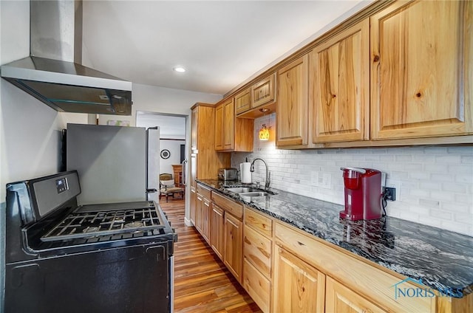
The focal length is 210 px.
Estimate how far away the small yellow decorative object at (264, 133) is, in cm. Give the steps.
Edges: (264, 124), (264, 140)
True span ≈ 21.7 cm
Span in the image = 140 − 124 = 16 px
Depth = focal length × true span / span in the image = 210 × 21.7 / 16 = 284.8 cm
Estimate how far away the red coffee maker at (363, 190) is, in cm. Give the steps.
Edges: (359, 167), (359, 220)
True span ≈ 34.2 cm
Span in the image = 220 − 167 = 53 px
Depth = focal length × true span / span in the image = 210 × 34.2 / 53 = 135.5 cm
